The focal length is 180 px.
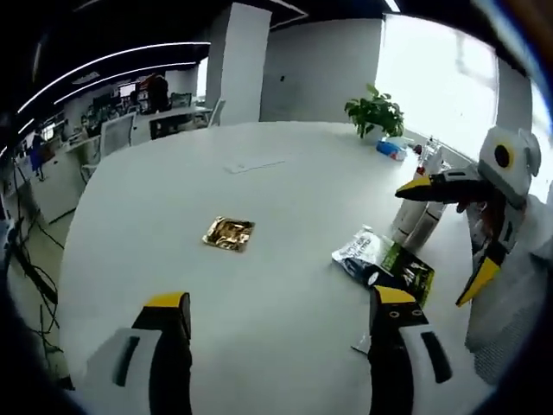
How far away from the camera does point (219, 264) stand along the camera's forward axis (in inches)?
8.55

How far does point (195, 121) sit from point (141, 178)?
2.97 m

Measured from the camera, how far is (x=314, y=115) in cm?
275.4

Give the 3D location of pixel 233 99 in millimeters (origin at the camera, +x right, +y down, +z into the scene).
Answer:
(-716, -1663, 2424)

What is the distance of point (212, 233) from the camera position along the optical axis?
0.850 feet

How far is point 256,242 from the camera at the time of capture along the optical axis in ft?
0.83

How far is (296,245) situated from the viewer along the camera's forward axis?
25.8 cm

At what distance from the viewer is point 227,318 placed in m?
0.16

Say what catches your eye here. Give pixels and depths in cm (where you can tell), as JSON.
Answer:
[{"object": "round white table", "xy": [259, 181], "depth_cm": 40.2}, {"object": "small red-capped bottle", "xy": [430, 156]}, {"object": "potted plant", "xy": [373, 111], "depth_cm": 80.7}, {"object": "gold sachet", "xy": [229, 233], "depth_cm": 26.2}]

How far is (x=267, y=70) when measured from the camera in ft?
9.91

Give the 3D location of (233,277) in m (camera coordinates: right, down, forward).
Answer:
(-0.056, 0.084, 0.204)

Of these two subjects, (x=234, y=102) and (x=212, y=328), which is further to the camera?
(x=234, y=102)

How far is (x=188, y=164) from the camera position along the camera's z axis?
45.7 cm

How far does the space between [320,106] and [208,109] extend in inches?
68.30

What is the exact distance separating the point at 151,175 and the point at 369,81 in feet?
9.03

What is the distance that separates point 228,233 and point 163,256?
104mm

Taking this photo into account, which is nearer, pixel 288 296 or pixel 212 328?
pixel 212 328

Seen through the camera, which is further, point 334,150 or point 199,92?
point 199,92
